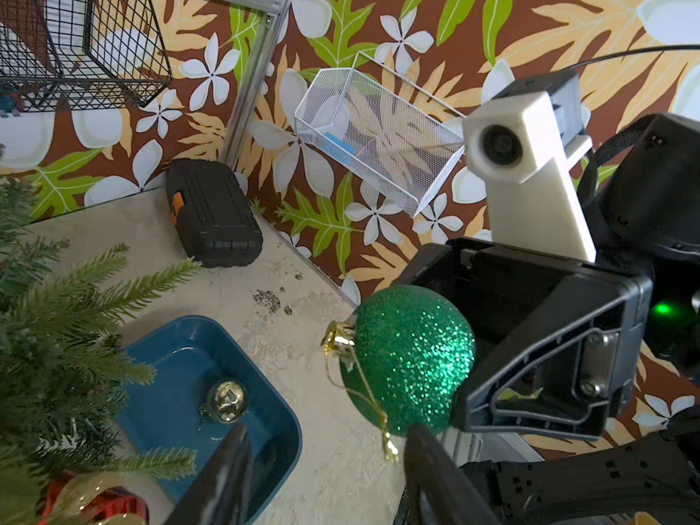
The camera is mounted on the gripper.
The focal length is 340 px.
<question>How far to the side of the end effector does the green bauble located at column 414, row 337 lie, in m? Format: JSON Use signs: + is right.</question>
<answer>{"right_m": 0.031}</answer>
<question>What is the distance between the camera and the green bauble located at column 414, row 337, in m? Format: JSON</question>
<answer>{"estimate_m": 0.126}</answer>
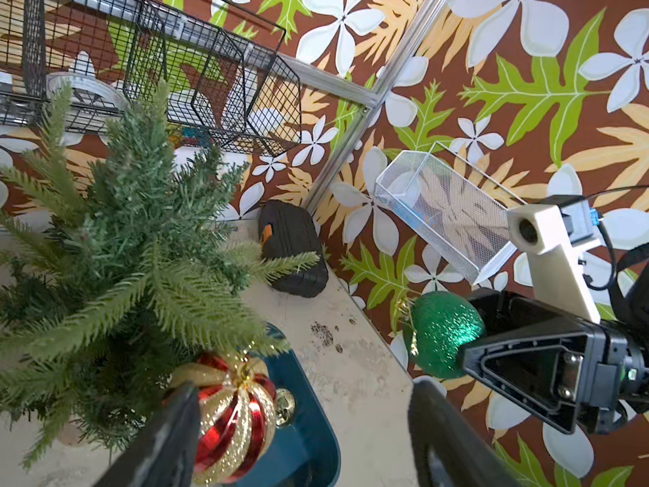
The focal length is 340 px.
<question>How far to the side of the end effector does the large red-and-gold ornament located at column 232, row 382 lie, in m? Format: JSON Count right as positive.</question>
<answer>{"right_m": -0.044}</answer>
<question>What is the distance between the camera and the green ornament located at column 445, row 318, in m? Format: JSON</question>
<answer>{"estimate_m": 0.237}</answer>
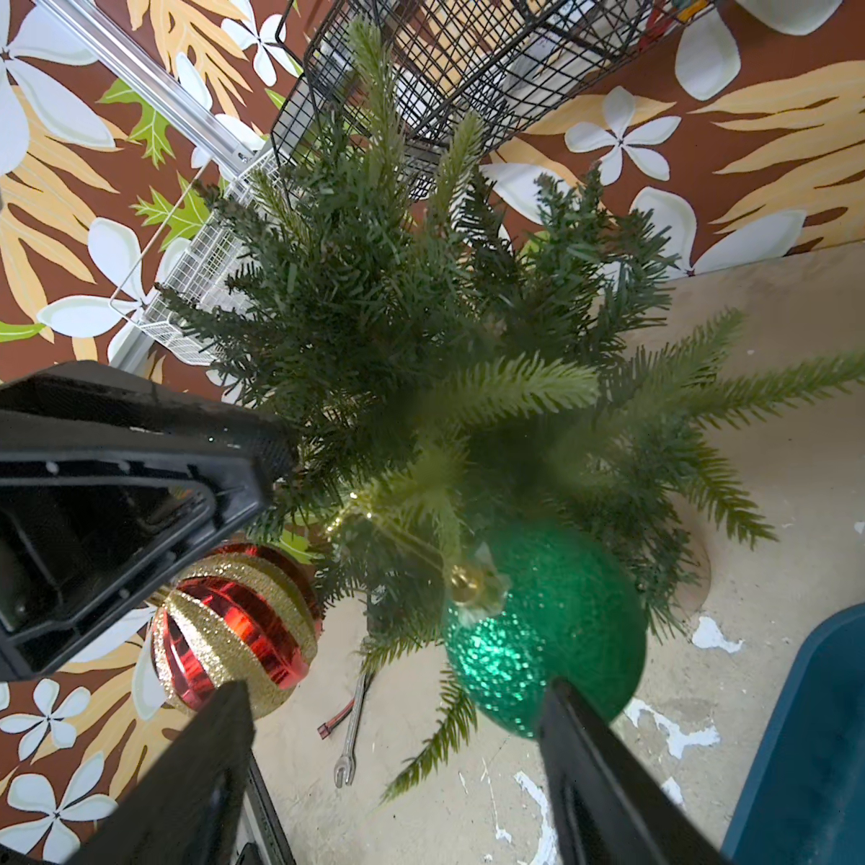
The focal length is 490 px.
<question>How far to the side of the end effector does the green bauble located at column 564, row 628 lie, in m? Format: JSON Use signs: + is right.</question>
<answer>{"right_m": 0.042}</answer>
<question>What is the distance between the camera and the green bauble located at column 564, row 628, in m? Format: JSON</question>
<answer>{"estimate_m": 0.120}</answer>
